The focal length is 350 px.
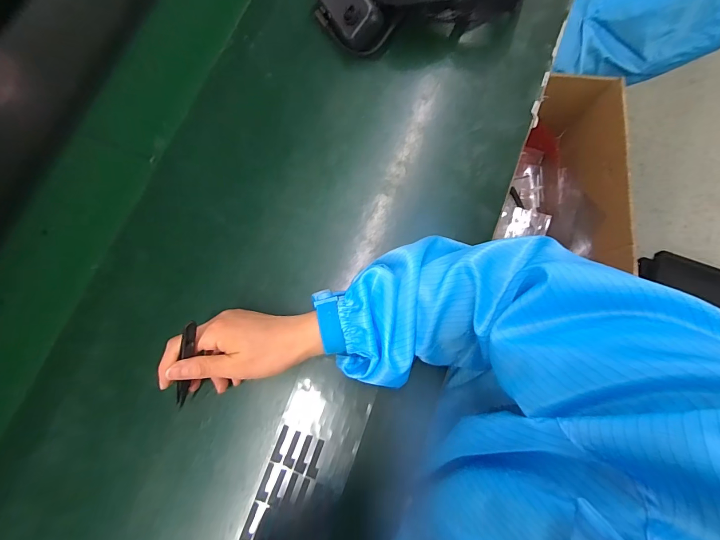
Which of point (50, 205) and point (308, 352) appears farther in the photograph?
point (50, 205)

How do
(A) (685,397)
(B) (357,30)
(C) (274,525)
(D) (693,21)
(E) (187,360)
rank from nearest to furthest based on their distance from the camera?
1. (A) (685,397)
2. (E) (187,360)
3. (C) (274,525)
4. (B) (357,30)
5. (D) (693,21)

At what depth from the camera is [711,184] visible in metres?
1.089

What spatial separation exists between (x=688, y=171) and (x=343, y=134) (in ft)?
4.039

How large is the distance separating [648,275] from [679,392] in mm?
1057

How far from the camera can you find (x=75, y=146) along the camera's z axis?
0.428 metres

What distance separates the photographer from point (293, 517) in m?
0.341

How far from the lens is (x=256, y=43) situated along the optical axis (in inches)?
17.48

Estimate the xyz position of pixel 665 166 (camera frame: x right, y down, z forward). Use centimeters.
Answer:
(92.5, -31.2, 107.2)

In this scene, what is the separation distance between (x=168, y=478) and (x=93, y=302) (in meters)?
0.202

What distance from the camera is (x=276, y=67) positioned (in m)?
0.435

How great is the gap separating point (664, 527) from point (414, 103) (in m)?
0.429

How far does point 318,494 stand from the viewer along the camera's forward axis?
0.345 m

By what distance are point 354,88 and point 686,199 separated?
1187 mm

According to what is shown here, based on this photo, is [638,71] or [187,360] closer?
[187,360]

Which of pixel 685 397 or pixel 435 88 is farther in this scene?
pixel 435 88

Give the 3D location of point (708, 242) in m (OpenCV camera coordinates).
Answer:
(1.042, -0.083, 1.057)

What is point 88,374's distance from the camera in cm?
37.2

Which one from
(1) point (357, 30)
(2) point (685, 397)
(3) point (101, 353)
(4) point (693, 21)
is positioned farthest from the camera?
(4) point (693, 21)

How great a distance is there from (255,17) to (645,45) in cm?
69.7

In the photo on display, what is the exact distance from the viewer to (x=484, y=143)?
418 mm

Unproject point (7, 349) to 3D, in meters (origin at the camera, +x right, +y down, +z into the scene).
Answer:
(-0.374, 0.084, 0.376)

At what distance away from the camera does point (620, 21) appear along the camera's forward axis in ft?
2.126
